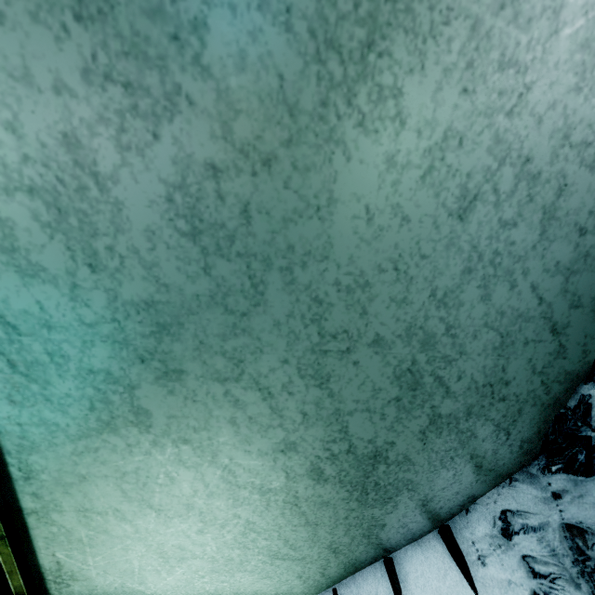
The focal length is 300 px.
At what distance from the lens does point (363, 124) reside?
19.8 inches

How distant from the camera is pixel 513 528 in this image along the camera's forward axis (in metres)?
0.80

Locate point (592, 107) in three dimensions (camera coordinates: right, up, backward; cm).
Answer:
(53, 34, -53)

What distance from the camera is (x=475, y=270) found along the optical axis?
63 centimetres

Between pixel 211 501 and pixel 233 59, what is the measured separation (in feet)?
3.21

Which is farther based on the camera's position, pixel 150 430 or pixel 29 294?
pixel 150 430

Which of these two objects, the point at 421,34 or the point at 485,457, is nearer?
the point at 421,34

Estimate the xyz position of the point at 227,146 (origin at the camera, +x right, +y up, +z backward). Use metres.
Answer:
(-0.12, 0.25, -0.49)

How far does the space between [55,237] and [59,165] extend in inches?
4.7

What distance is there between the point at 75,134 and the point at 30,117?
6 centimetres

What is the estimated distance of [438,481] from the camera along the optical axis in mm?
864

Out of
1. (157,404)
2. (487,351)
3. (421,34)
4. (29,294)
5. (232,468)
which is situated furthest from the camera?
(232,468)

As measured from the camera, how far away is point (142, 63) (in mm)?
441

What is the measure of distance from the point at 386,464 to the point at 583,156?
0.82m

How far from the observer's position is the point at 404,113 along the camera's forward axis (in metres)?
0.50

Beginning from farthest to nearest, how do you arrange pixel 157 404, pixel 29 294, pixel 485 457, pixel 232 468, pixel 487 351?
pixel 485 457
pixel 232 468
pixel 487 351
pixel 157 404
pixel 29 294

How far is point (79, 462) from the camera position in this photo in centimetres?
70

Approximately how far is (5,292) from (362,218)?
67 centimetres

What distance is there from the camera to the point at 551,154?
0.55 metres

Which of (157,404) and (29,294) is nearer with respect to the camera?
(29,294)

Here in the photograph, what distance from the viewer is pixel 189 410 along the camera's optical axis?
68cm

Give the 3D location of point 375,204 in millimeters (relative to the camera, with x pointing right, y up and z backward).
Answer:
(144, 172, -554)

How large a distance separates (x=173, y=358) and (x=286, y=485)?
0.48 m
